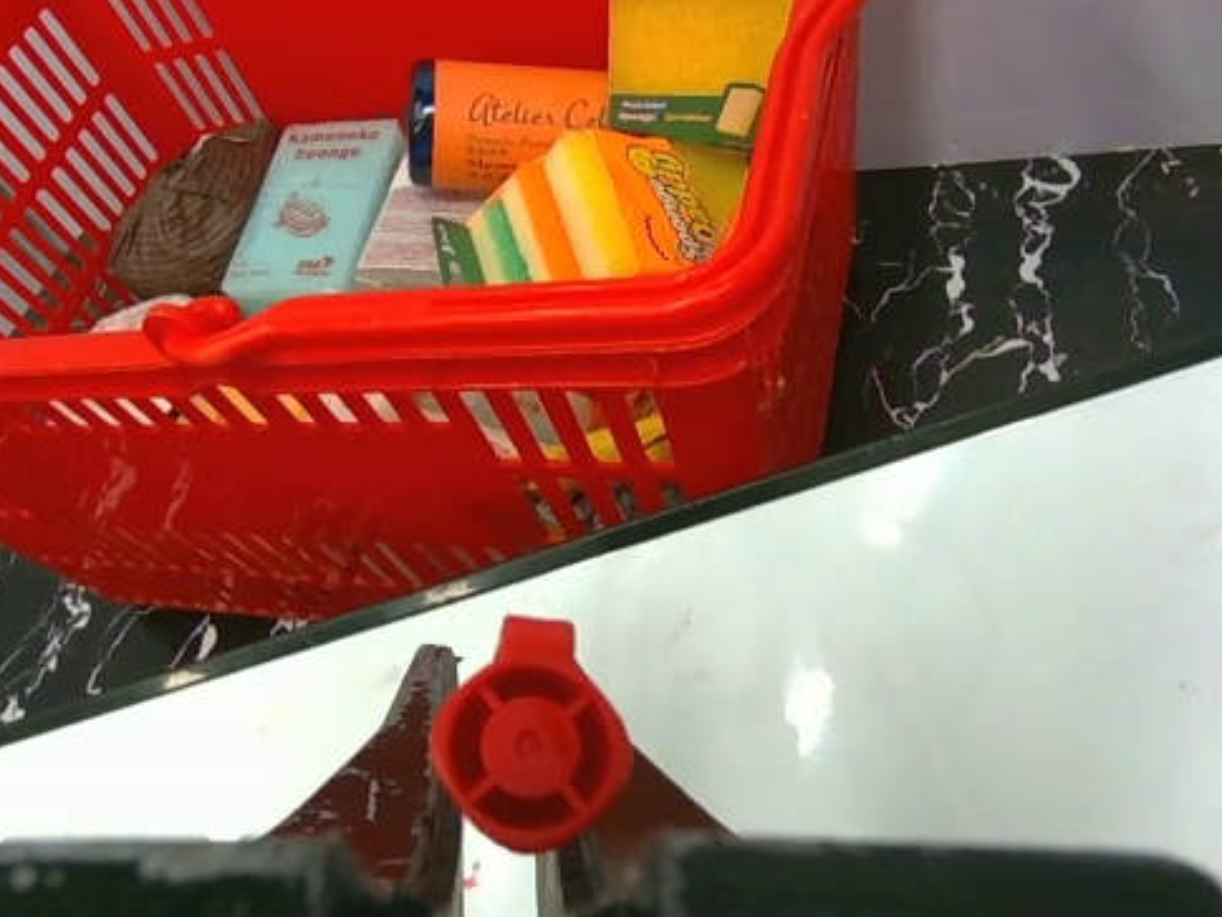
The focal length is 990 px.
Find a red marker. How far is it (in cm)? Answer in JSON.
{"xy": [533, 751], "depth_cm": 7.8}
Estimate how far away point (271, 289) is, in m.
0.476
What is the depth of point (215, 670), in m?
0.244
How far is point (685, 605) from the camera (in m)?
0.213
